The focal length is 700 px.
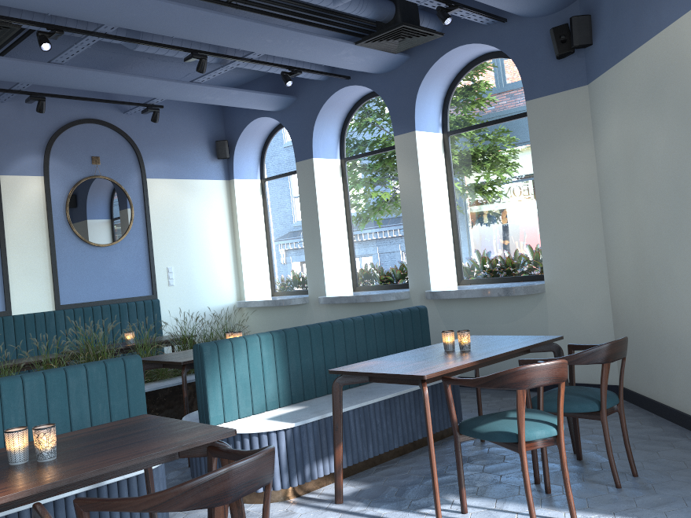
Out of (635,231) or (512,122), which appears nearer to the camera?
(635,231)

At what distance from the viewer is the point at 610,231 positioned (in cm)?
587

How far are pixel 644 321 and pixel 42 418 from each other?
4.27m

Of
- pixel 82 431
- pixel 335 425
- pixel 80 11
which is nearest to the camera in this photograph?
pixel 82 431

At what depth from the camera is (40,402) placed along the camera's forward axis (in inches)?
136

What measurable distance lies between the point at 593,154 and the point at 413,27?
1.95 metres

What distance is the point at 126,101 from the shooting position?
8.62 metres

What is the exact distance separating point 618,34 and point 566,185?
1.38 m

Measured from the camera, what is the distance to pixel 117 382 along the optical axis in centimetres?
376

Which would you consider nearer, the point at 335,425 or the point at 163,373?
the point at 335,425

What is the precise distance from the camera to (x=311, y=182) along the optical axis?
27.9 feet

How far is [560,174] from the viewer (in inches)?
246

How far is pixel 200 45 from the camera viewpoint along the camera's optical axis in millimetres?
6812

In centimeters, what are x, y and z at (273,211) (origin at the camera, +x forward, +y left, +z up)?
(980, 101, 67)

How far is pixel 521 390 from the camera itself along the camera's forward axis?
332 centimetres

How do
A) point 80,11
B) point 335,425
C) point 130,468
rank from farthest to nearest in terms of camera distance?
point 80,11
point 335,425
point 130,468

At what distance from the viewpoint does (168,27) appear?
18.2 ft

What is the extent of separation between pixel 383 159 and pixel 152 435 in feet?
20.0

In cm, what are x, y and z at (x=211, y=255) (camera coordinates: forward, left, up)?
(936, 181, 5)

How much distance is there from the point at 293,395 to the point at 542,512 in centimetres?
176

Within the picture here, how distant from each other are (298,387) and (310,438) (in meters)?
0.55

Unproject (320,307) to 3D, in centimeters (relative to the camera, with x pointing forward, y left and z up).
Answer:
(854, 31, -60)

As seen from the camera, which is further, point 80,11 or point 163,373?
point 163,373
